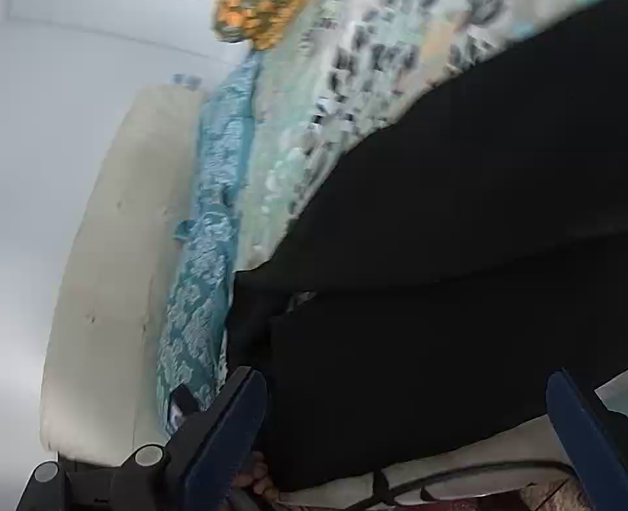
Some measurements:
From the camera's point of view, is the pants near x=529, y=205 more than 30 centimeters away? no
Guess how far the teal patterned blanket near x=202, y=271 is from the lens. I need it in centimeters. Approximately 108.6 centimeters.
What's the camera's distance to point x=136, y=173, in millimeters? Around 1471 millimeters.
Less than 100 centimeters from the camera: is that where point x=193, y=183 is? no
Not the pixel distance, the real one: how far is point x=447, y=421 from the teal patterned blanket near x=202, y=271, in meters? It comes to 0.965 meters.
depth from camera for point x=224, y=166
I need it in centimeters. Depth: 123.1 centimeters.
